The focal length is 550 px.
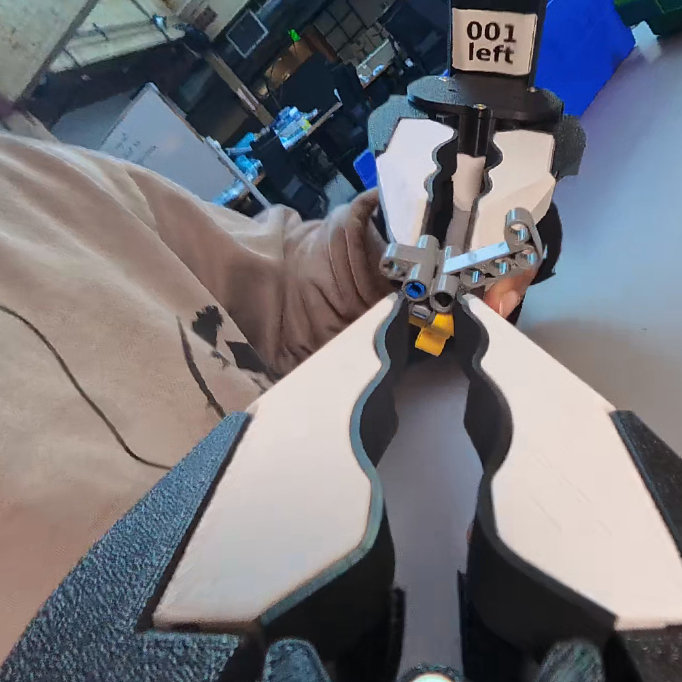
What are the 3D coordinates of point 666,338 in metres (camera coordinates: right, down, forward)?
(0.149, -0.001, 0.226)

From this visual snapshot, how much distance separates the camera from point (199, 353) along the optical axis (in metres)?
0.34

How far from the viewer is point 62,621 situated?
0.07m

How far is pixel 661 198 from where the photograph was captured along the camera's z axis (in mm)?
312

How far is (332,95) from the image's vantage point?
200.82 inches

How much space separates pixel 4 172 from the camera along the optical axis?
367 mm

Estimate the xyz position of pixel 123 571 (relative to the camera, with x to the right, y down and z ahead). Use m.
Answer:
(-0.026, 0.029, 0.073)

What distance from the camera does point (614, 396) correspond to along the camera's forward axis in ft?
0.74

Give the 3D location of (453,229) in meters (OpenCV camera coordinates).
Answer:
(0.056, -0.052, 0.254)

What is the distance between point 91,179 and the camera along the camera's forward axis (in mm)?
391

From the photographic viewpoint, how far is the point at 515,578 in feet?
0.21

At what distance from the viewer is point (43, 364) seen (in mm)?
286
